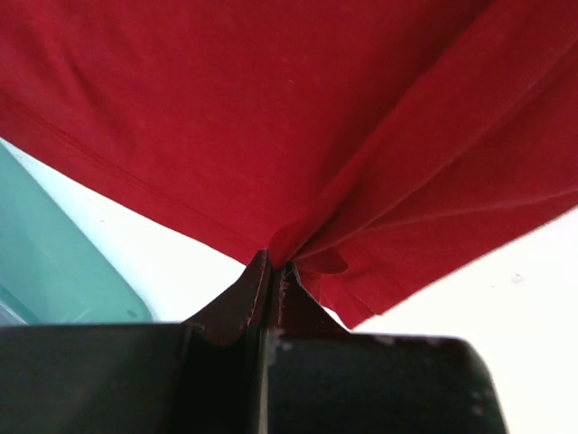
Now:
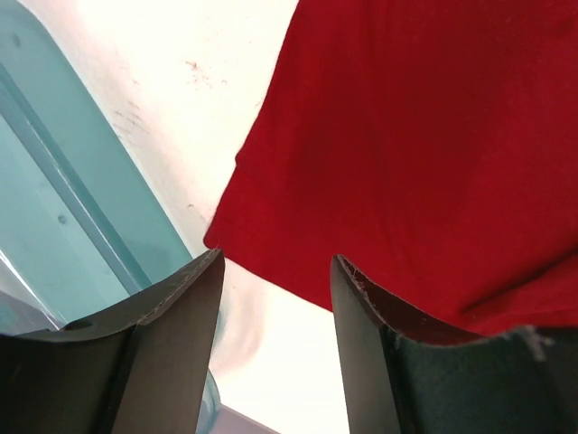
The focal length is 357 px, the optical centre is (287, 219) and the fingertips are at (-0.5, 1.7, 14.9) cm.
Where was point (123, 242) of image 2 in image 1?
[9, 292]
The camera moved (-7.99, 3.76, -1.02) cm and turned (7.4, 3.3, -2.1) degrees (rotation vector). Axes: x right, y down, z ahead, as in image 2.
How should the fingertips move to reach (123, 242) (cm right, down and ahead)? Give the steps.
Same point in image 1: (9, 292)
Lens distortion: small
Corrected for the turn = (9, 292) rotated by (-7.4, -3.3, 2.1) degrees = (-40, 335)
Shift in x = -40 - 123 = -163 px
Pixels from centre = -40 - 287 = -327 px
Depth = (focal length * move right - pixels from centre * move ahead) / shift = (357 * (-7.99) - (-327) * (-1.02)) / (-163) = (-2852.43 - 333.54) / (-163) = -3185.97 / (-163) = 19.5 cm
Right of the camera = (x - centre x) * depth / focal length = (123 - 287) * 19.5 / 357 = -9.0 cm
Down from the camera = (y - centre y) * depth / focal length = (242 - 219) * 19.5 / 357 = 1.3 cm
Offset = (right, down, depth) - fingertips = (-9.0, 1.3, 19.5) - (-0.5, 1.7, 14.9) = (-8.5, -0.4, 4.6) cm
Between the fingers? no
